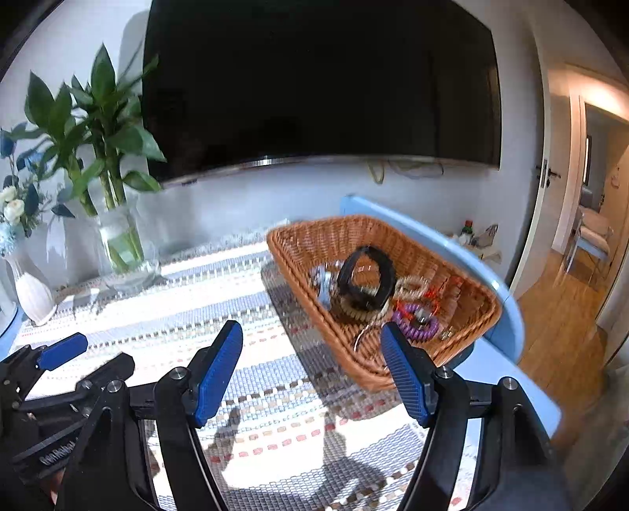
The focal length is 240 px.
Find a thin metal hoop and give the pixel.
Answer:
[364,336]

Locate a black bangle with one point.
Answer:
(368, 281)

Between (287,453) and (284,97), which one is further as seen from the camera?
(284,97)

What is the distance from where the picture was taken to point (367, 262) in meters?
0.381

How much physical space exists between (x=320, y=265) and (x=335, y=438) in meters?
0.256

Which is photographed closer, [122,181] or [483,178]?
[122,181]

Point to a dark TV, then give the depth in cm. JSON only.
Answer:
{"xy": [315, 87], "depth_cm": 32.5}

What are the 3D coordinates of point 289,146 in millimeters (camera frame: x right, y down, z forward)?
(-39, -188, 362)

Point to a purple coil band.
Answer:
[417, 320]

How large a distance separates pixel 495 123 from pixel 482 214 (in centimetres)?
43.3

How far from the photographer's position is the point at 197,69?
9.59 inches

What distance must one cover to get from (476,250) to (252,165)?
30.37 inches

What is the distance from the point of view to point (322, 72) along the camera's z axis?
315 millimetres

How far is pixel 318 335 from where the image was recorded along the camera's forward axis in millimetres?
268

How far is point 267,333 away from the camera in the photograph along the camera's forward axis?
0.899 ft

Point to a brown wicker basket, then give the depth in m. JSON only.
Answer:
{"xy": [315, 232], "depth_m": 0.390}

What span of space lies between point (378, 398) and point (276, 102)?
1.364ft

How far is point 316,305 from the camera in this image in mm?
215

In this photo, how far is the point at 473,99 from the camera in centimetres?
44.3

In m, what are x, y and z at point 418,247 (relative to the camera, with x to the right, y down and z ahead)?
(0.146, -0.019, 0.313)

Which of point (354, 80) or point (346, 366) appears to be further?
point (354, 80)

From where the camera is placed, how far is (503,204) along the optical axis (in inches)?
35.35
